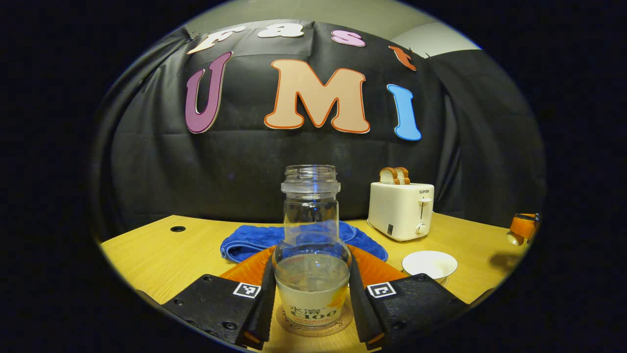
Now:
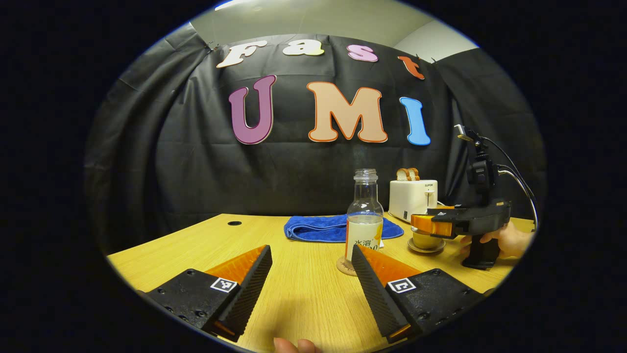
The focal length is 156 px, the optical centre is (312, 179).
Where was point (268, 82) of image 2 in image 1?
[223, 60]
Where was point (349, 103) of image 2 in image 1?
[324, 83]
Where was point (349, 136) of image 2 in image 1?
[319, 123]
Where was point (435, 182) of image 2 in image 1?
[431, 188]
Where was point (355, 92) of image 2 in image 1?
[333, 73]
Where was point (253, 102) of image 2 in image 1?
[206, 84]
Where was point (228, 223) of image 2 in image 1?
[171, 229]
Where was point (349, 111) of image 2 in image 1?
[321, 92]
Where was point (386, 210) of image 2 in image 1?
[363, 218]
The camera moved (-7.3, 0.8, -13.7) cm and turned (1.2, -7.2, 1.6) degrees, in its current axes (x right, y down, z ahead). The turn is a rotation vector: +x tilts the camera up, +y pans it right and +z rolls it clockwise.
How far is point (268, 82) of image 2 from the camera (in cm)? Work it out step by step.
Same point in image 1: (223, 60)
Lens distortion: too large to triangulate
Estimated depth ~ 43.9 cm
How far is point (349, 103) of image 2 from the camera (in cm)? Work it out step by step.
Same point in image 1: (324, 83)
Lens distortion: too large to triangulate
Estimated depth ~ 56.7 cm
